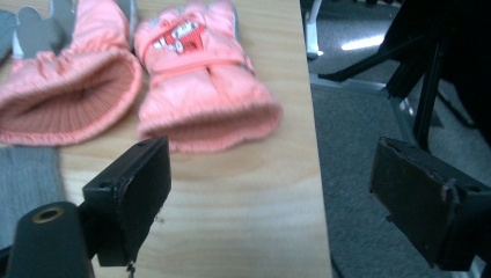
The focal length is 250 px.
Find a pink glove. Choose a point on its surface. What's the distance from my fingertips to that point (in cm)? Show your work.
Where the fingertips would meet: at (264, 153), depth ≈ 11.2 cm
Pink glove: at (68, 92), depth ≈ 17.0 cm
Ahead = object depth − fingertip depth = 17.0 − 11.2 = 5.8 cm
Right of the fingertips ≈ -12.9 cm
Down from the fingertips ≈ -3.8 cm
Distance = √(ahead² + right² + down²) = √(5.8² + (-12.9)² + (-3.8)²) = 14.6 cm
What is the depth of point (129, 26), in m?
0.231
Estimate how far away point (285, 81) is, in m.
0.253
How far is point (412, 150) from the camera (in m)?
0.082
